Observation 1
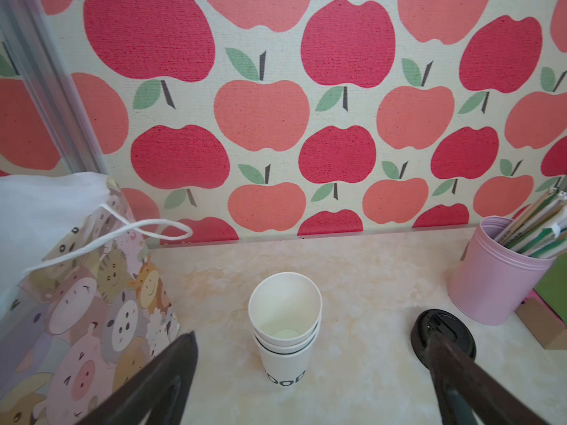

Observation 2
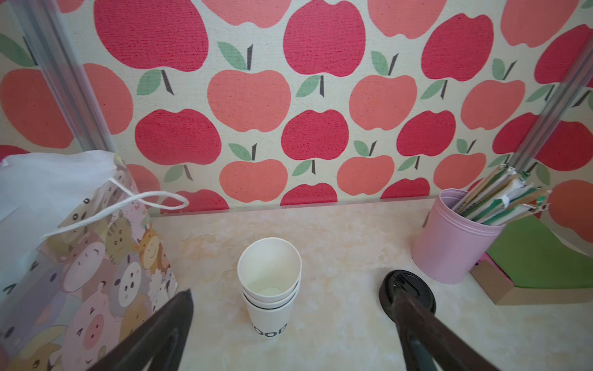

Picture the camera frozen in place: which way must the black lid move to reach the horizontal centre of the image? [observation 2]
left
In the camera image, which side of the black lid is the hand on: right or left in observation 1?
left
